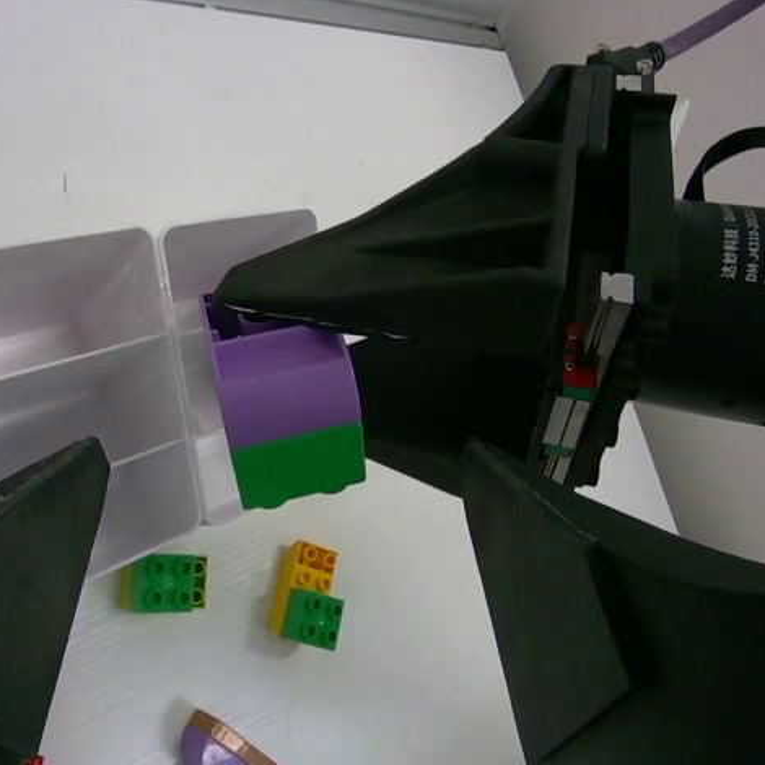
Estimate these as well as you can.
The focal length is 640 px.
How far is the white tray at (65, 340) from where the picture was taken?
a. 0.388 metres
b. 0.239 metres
a.
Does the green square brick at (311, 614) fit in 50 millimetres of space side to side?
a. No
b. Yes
b.
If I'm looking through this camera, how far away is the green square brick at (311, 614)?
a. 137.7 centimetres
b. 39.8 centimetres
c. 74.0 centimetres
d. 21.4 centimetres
b.
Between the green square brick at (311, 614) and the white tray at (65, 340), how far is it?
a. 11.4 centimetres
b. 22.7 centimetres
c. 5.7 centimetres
b.
